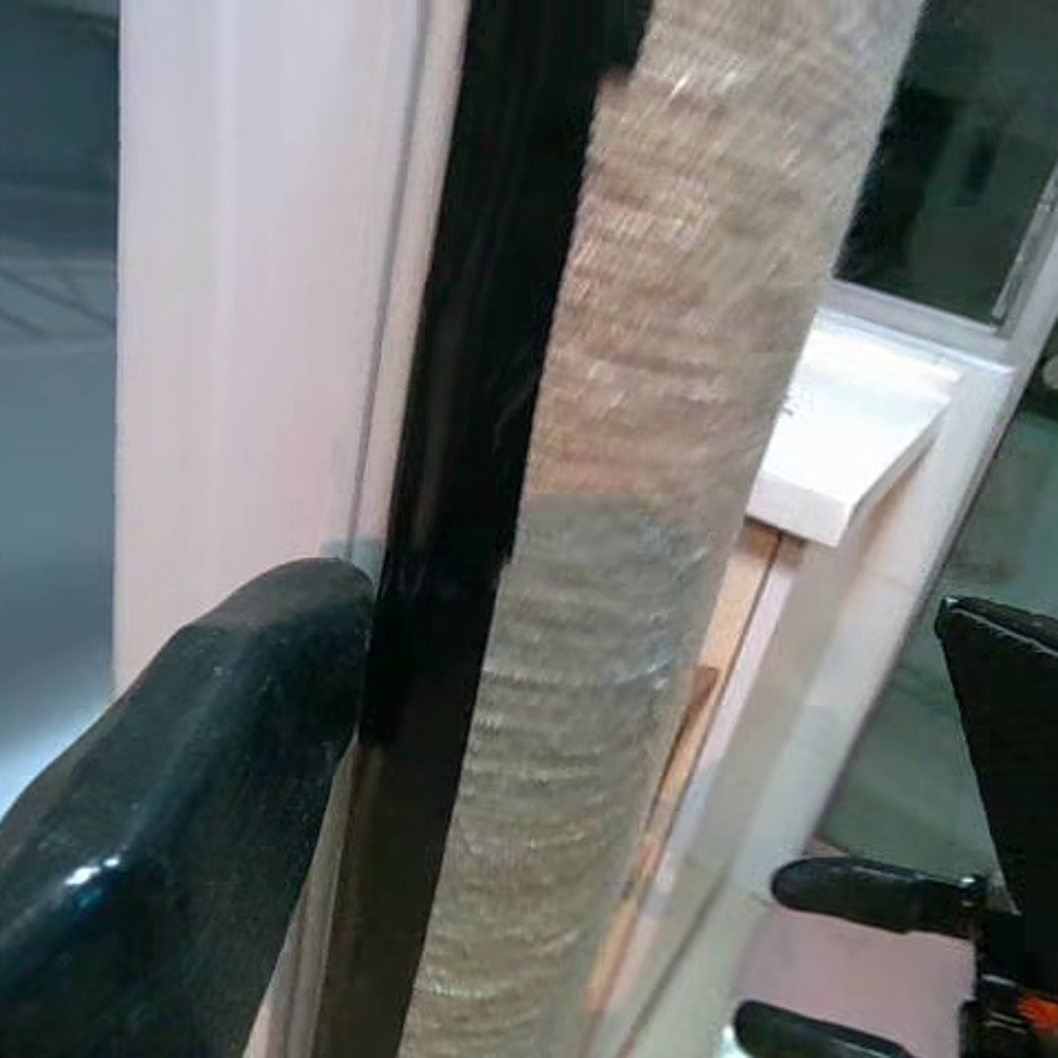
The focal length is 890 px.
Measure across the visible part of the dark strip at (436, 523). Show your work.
Physical size: about 1.2 cm
Opposite edges: (392, 516), (512, 536)
Size in pixels = sqrt((512 - 392)^2 + (536 - 516)^2) = 122 px
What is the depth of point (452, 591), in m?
0.090
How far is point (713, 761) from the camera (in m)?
0.719
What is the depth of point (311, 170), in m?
0.086
